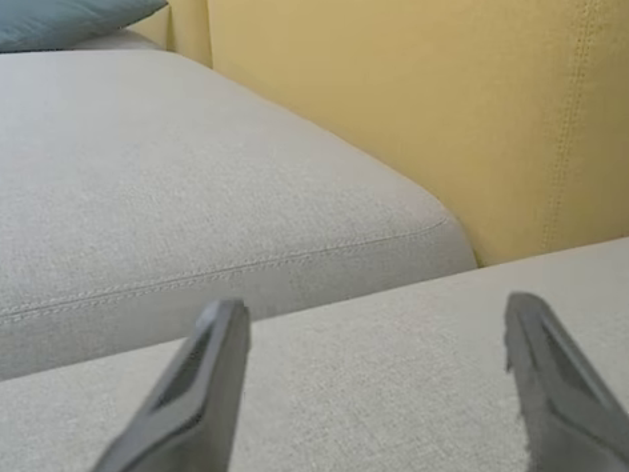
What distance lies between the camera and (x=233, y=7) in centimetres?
132.2

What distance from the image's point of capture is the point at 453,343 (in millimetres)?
344

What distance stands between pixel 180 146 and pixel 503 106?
0.345m

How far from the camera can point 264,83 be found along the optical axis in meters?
1.216

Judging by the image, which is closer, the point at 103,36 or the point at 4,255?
the point at 4,255

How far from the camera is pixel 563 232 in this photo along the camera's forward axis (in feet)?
2.050

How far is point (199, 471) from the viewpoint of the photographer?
0.264 feet

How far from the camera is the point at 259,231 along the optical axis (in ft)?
1.868

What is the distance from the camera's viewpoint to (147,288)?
513mm

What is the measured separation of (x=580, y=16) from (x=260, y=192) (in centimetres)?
32.6

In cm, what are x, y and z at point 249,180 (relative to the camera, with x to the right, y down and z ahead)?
(-6.1, -5.3, 64.2)

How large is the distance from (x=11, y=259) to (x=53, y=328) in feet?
0.233

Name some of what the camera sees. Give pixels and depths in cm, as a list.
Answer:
- yellow backrest (492,31): 63.3 cm

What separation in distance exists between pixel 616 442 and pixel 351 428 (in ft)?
0.719

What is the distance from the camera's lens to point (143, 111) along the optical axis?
0.893m

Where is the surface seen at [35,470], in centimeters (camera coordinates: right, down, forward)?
(-11.3, 9.5, 26.8)

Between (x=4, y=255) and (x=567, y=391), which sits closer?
(x=567, y=391)
